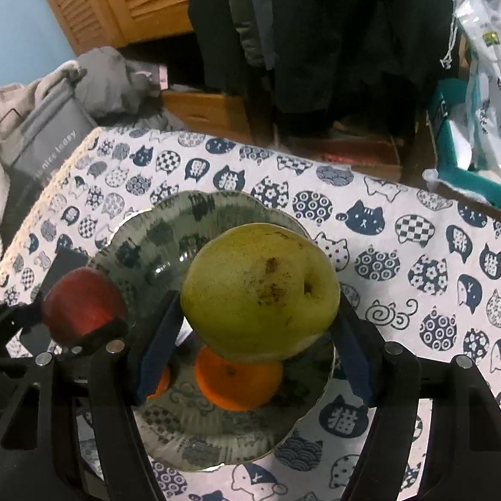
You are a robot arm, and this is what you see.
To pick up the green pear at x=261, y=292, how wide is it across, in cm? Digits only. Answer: 5.6
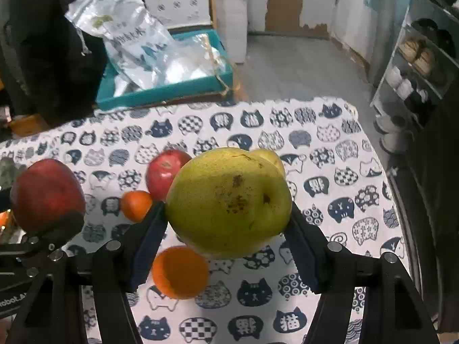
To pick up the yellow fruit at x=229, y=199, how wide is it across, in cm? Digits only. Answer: 5.7
